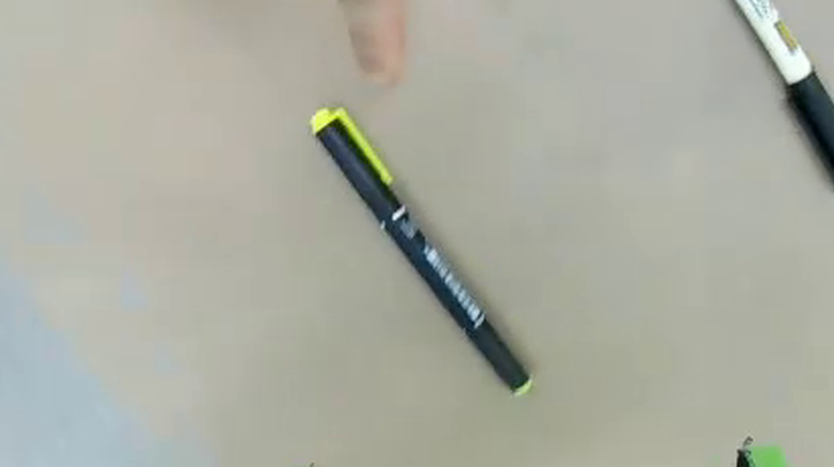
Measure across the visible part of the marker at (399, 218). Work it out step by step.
Actual size ≈ 13.5 cm
Opposite edges: (321, 109), (525, 393)
Size in the image = √((525 − 321)² + (393 − 109)²) = 350 px
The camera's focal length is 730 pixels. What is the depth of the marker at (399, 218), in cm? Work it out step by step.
Distance from the camera = focal length × actual size / size in the image = 730 × 13.5 / 350 = 28.2 cm
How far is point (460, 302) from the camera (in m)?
0.276
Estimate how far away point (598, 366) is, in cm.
29.3
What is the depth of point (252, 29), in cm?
26.0
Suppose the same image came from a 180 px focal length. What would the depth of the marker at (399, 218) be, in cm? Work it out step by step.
Distance from the camera = focal length × actual size / size in the image = 180 × 13.5 / 350 = 6.9 cm
